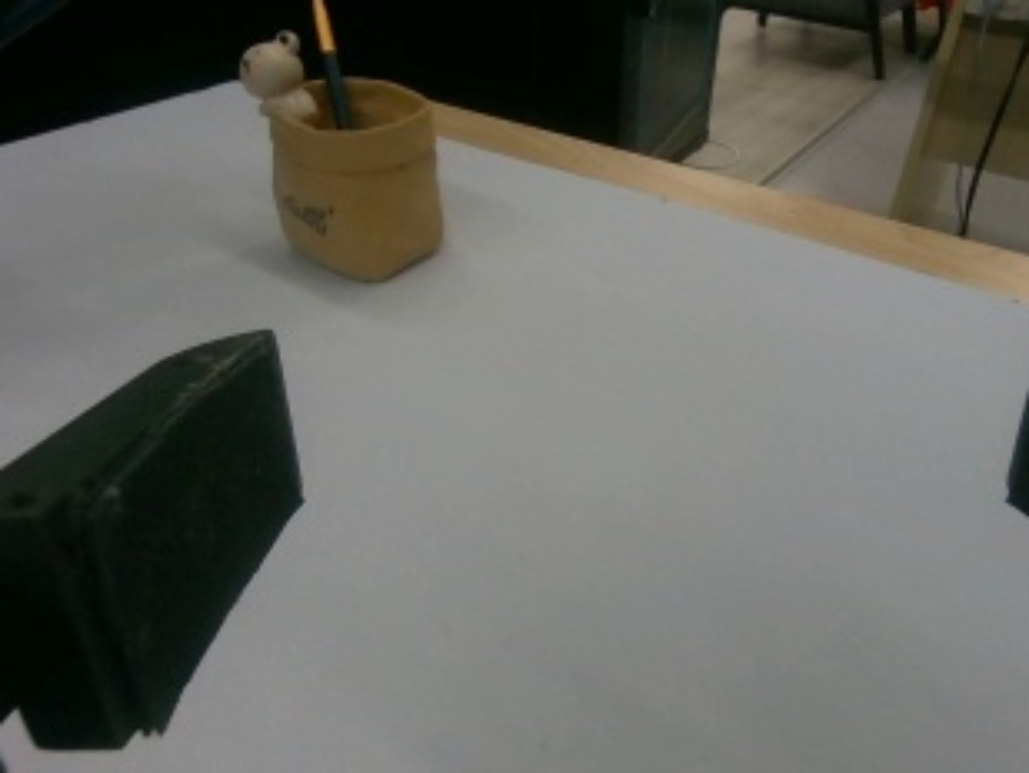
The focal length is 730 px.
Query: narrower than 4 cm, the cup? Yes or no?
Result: no
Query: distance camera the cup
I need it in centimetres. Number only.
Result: 32.5
